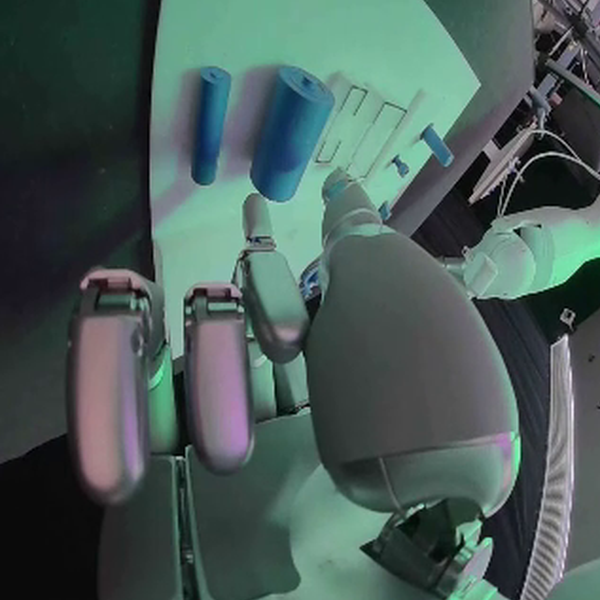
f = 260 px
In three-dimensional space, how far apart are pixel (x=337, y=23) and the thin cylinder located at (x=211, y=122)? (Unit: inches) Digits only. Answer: 3
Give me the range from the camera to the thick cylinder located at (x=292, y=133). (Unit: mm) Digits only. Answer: 116
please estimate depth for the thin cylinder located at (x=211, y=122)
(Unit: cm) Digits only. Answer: 10
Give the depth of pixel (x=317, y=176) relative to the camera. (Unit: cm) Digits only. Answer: 21
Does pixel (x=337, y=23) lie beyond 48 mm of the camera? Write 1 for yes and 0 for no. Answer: 1
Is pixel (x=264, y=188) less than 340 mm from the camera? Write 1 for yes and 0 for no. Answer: 1
